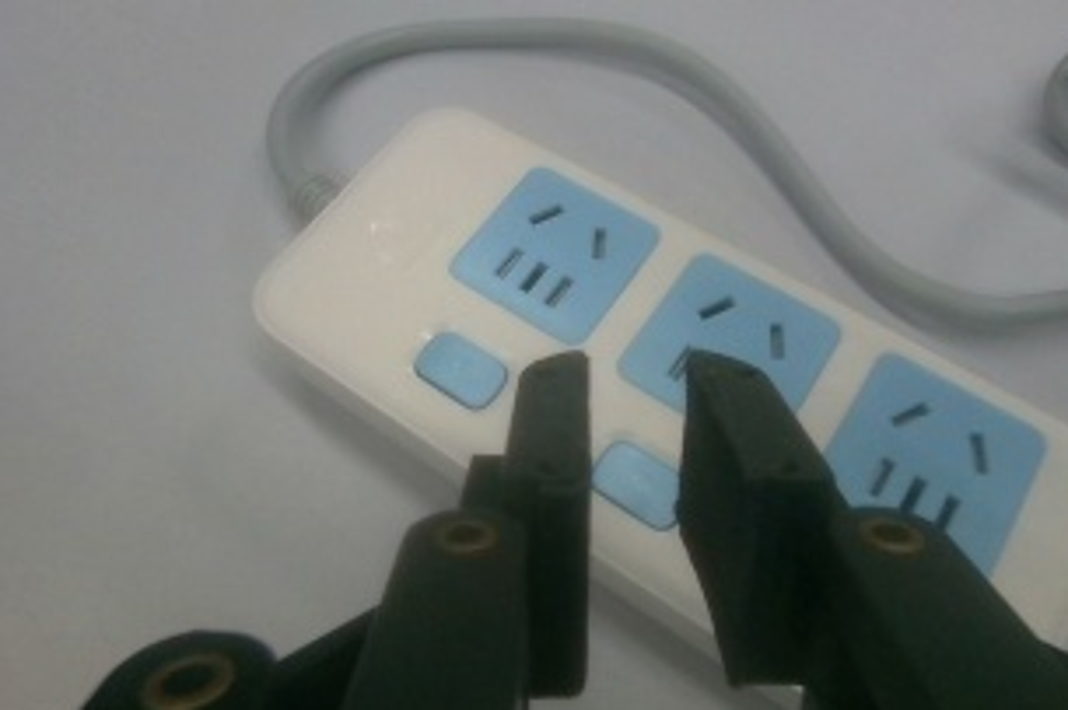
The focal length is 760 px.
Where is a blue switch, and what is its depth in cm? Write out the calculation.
Location: (639, 480)
Endpoints: (626, 508), (658, 458)
Size in the image = sqrt((658 - 626)**2 + (508 - 458)**2) = 59 px
Physical size ~ 1.1 cm
Distance from the camera = focal length * physical size / size in the image = 760 * 1.1 / 59 = 14.2 cm
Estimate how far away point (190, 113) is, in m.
0.219
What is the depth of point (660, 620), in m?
0.147
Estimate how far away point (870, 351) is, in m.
0.151
